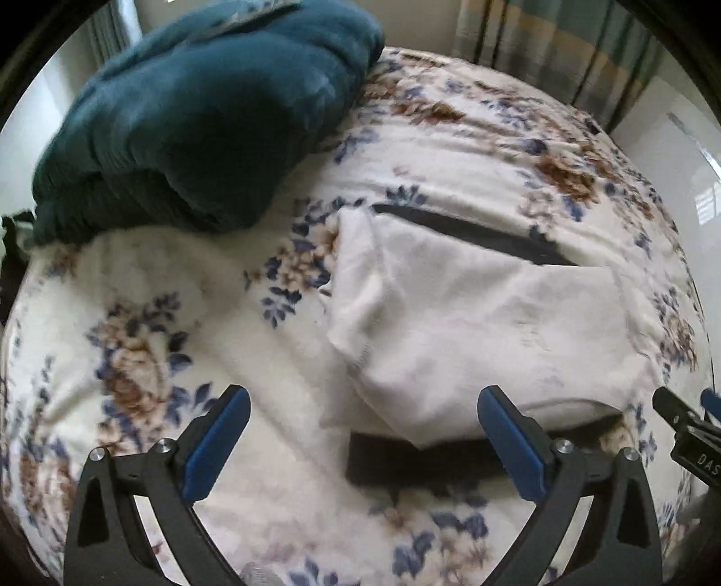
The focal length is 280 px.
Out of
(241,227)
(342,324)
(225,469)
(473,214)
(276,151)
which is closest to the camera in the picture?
(342,324)

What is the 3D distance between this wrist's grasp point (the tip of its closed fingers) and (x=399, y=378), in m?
0.02

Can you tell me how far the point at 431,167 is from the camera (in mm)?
310

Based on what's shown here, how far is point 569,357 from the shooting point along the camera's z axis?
0.515 ft

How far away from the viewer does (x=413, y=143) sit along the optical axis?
32.9 centimetres

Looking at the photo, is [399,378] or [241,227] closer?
[399,378]

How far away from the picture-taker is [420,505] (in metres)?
0.17

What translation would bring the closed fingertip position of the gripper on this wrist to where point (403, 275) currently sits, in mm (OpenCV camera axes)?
(26, -51, 26)

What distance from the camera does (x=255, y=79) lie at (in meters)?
0.16

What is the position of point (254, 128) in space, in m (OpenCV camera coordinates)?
(-0.086, -0.142, 0.178)

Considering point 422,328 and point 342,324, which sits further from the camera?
point 422,328

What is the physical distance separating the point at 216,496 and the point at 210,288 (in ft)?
0.62

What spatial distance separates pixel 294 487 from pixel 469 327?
0.561 feet

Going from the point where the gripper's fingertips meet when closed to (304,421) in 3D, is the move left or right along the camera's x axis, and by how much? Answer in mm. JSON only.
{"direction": "left", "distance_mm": 42}

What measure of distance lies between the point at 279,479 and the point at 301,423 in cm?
5.0

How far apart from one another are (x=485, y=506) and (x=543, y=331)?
0.504 ft

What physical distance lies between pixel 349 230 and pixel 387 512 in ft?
0.67

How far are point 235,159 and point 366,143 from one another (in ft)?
0.68

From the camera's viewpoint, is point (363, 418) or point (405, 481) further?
point (405, 481)

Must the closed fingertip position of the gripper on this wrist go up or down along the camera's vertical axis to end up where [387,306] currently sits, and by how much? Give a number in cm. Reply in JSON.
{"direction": "up", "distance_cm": 3.4}

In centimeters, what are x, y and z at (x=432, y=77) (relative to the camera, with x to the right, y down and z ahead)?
(16.3, -50.7, 44.1)

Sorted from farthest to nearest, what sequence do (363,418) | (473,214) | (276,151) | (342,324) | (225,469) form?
1. (473,214)
2. (276,151)
3. (225,469)
4. (363,418)
5. (342,324)

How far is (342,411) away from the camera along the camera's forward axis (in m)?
0.15

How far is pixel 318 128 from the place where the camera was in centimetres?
24.7

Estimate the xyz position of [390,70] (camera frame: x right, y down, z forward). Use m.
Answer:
(0.067, -0.521, 0.445)

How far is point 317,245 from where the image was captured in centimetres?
25.5

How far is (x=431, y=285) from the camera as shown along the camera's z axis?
16.6cm
